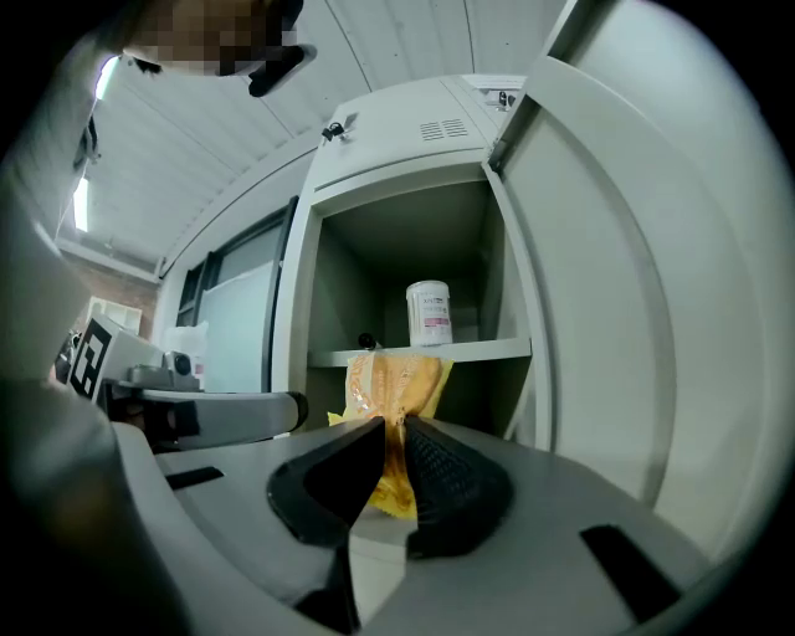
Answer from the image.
How far into the scene is the white cylindrical container, counting from the camera? About 21.6 cm.
Looking at this picture, how long is the white cylindrical container? About 7.5 cm.
What gripper opening do I need for the white cylindrical container? About 4.7 cm.
